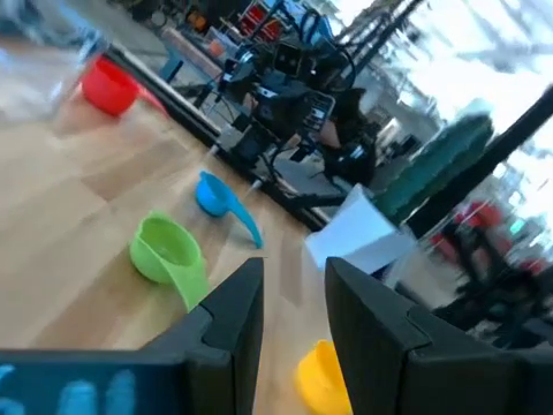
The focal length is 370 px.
Need to know if point 544,382 is further from the camera than point 225,262.
No.
Tell me how far into the scene point 30,247 sits, measured from the camera. [metres]
~0.277 m.
How far is point 225,262 from point 346,55, in metres?
~0.392 m.
Measure how much further back point 419,40 is relative to point 384,357. [metres]
~4.772 m.
Where along the depth axis is point 45,61, counting from the camera, in metres?
~0.533 m.
What is the depth value of point 346,55, in metres?
~0.612 m.
